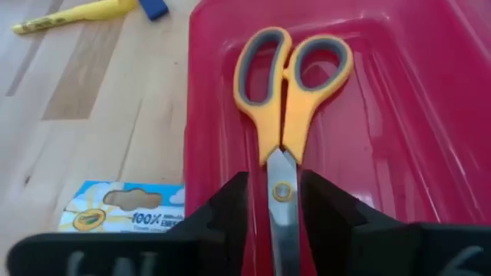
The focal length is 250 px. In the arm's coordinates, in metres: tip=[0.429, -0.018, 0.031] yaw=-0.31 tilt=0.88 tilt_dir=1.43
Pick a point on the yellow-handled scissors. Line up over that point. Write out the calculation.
Yellow-handled scissors: pixel (305, 98)
Spot straight below the gripper: (274, 198)
Gap right in the image ≈ 0.022 m
Gap up in the image ≈ 0.060 m
Image right, in the arm's axes = (cos(yaw), sin(yaw)) = (cos(-0.31), sin(-0.31)) = (0.952, -0.305)
Image up, in the arm's axes = (-sin(yaw), cos(yaw)) = (0.305, 0.952)
Move = gap right × image right + gap up × image up = 0.022 × (0.952, -0.305) + 0.060 × (0.305, 0.952) = (0.039, 0.050) m
New position = tip + move = (0.429, -0.018) + (0.039, 0.050) = (0.468, 0.032) m
Length of the move = √(0.039² + 0.050²) = 0.063 m
Lined up before moving (within 0.02 m)? 0.063 ≥ 0.02, so no
